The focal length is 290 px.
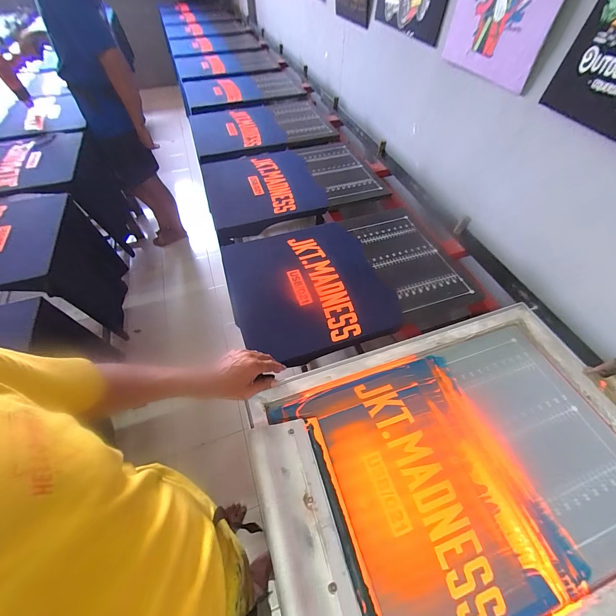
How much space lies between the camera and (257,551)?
3.425 ft

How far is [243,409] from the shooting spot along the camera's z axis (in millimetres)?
1297

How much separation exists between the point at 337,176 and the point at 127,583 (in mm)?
1080

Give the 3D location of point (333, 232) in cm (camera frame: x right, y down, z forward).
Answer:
(7.4, -22.1, 84.3)

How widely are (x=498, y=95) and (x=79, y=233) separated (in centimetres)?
135.3

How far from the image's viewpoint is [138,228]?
1.951m

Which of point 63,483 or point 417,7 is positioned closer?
point 63,483

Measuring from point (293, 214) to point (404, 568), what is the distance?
869 millimetres

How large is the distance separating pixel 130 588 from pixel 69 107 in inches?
69.29

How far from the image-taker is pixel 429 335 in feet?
2.020

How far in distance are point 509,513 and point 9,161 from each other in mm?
1678

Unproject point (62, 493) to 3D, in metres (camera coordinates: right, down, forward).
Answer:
(-0.176, 0.133, 0.206)

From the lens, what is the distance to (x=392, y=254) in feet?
2.606

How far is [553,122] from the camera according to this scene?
2.098 feet

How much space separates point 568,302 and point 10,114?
225.9 centimetres

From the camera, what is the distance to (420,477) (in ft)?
1.593

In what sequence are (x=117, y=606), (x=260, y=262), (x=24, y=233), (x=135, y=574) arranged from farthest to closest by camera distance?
(x=24, y=233) > (x=260, y=262) > (x=135, y=574) > (x=117, y=606)

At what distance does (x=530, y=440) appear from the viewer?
0.520 meters

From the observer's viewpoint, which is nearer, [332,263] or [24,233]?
[332,263]

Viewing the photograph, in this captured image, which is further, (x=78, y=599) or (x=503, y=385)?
(x=503, y=385)

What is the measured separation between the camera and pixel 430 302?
71.2cm

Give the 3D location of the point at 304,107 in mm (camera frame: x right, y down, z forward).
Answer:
(-17, -931, 1339)

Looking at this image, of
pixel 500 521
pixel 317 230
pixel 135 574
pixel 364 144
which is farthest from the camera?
pixel 364 144
